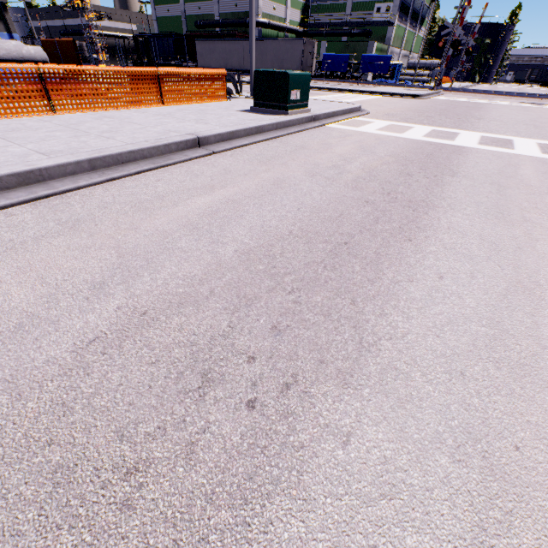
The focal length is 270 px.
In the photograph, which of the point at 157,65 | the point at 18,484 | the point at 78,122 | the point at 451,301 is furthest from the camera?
the point at 157,65

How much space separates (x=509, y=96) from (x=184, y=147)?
110 ft

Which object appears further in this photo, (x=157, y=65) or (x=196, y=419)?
(x=157, y=65)

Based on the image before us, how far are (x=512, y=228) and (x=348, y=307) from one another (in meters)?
2.76

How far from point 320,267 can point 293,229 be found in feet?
2.45

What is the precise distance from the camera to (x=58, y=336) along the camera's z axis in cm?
178

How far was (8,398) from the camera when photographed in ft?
4.75

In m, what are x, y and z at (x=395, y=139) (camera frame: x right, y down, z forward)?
(3.31, -3.66, 7.48)

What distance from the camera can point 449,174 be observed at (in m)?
5.07

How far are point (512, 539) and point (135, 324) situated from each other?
2170 mm

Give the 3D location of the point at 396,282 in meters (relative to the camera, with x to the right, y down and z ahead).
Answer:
(1.07, 0.08, 2.38)

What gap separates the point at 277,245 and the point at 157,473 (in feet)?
6.73

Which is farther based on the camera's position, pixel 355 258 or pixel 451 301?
pixel 355 258

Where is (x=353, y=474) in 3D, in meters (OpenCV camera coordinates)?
(0.36, 0.90, 1.23)

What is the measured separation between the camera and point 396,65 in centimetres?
4834

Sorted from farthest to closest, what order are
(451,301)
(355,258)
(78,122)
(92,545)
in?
(78,122), (355,258), (451,301), (92,545)

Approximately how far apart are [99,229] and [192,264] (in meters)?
1.27

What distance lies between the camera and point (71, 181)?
3830 millimetres

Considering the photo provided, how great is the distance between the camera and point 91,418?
1.38 metres

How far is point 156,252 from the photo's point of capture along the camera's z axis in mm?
2613

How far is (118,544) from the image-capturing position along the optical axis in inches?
40.4

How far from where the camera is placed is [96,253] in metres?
2.55

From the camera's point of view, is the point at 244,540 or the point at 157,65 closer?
the point at 244,540
